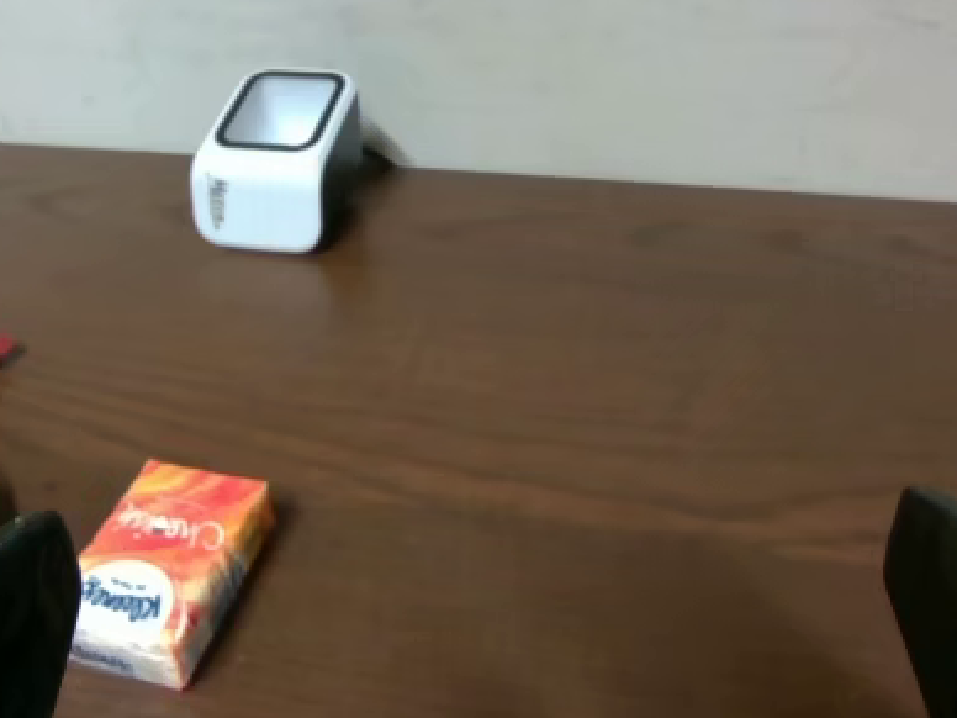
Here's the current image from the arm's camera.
**Question:** To pick up the tissue pack, how wide is it across (centimeters)?
**Answer:** 5.4

**Question:** I want the one farther from the camera, the tissue pack or the scanner.
**Answer:** scanner

